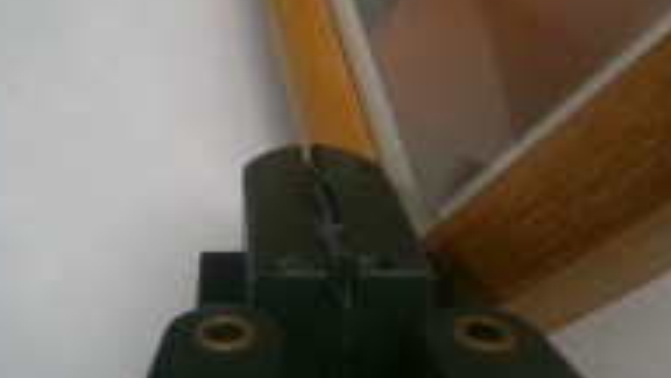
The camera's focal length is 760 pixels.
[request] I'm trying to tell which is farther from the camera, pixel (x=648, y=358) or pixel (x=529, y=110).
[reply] pixel (x=648, y=358)
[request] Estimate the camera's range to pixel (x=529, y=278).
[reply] around 78 mm
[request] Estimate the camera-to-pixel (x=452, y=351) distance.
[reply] around 68 mm
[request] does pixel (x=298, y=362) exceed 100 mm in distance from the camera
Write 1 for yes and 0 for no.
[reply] 0
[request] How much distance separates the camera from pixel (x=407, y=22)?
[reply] around 98 mm
